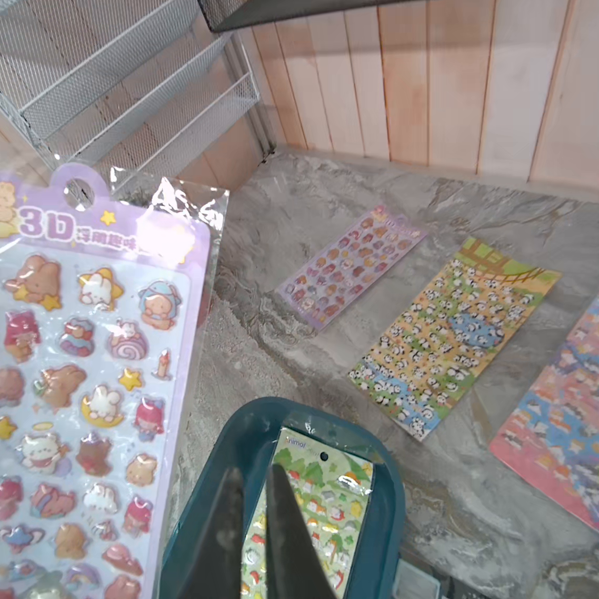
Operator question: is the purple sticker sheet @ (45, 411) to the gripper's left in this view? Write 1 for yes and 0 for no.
1
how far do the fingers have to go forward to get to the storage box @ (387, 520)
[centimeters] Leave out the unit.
12.1
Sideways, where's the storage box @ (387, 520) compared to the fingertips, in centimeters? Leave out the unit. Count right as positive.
+10.8
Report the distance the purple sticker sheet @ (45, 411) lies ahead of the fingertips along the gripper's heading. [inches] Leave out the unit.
1.5
